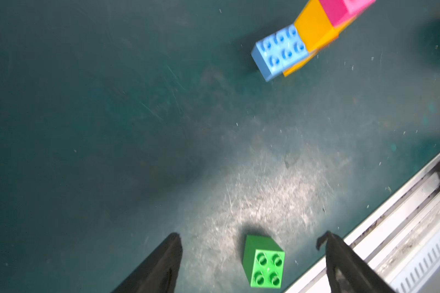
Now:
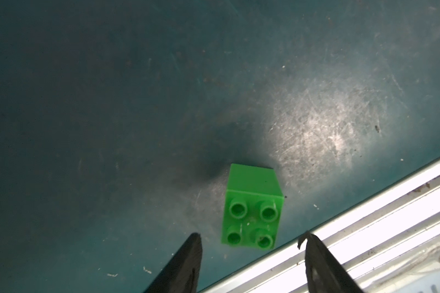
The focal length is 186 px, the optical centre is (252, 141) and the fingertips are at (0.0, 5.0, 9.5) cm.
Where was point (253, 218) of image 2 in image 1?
[270, 265]
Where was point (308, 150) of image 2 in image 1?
[290, 224]
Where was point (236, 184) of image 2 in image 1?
[257, 246]
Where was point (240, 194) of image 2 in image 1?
[262, 251]
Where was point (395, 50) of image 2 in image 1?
[326, 170]
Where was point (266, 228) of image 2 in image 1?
[277, 273]
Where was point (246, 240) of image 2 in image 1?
[267, 282]
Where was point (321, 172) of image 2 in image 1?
[297, 238]
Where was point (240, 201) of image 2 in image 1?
[263, 254]
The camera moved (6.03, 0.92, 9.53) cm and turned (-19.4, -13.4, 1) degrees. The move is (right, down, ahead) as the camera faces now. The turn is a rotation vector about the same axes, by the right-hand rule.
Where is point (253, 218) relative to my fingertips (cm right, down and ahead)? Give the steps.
Match in image 1: (270, 265)
Lens distortion: small
With the camera's turn undone = (270, 265) rotated by (19.4, 13.4, -1) degrees = (312, 191)
Shift in x = 312 - 253 = 59 px
Pixels from centre = 312 - 252 = 60 px
Depth = (focal length * move right - pixels from centre * move ahead) / shift = (186 * 6.03 - 60 * 9.53) / 59 = (1121.58 - 571.8) / 59 = 549.78 / 59 = 9.3 cm
Right of the camera ~ 0.0 cm
Down from the camera ~ 3.6 cm
Offset = (right, down, depth) - fingertips = (0.0, 3.6, 9.3) - (0.0, 5.0, 9.5) = (0.0, -1.4, -0.2) cm
Between the fingers? maybe
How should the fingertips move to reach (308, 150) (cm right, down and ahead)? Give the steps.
Match in image 1: (290, 224)
Lens distortion: small
With the camera's turn undone = (290, 224) rotated by (19.4, 13.4, -1) degrees = (334, 158)
Shift in x = 334 - 308 = 26 px
Pixels from centre = 334 - 252 = 82 px
Depth = (focal length * move right - pixels from centre * move ahead) / shift = (186 * 6.03 - 82 * 9.53) / 26 = (1121.58 - 781.46) / 26 = 340.12 / 26 = 13.1 cm
Right of the camera = (x - centre x) * depth / focal length = (308 - 252) * 13.1 / 186 = 3.9 cm
Down from the camera = (y - centre y) * depth / focal length = (150 - 141) * 13.1 / 186 = 0.6 cm
Offset = (right, down, depth) - fingertips = (3.9, 0.6, 13.1) - (0.0, 5.0, 9.5) = (3.9, -4.4, 3.6) cm
Between the fingers? no
